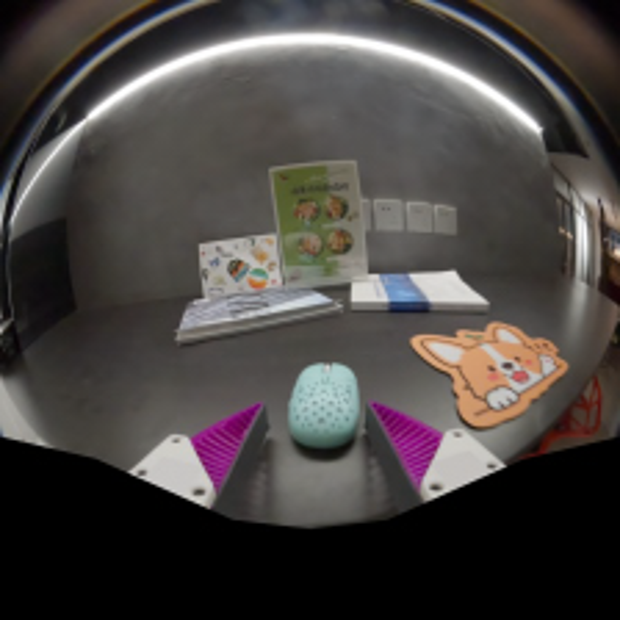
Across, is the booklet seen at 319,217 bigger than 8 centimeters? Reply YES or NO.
YES.
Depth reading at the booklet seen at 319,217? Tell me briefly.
Approximately 55.1 centimeters.
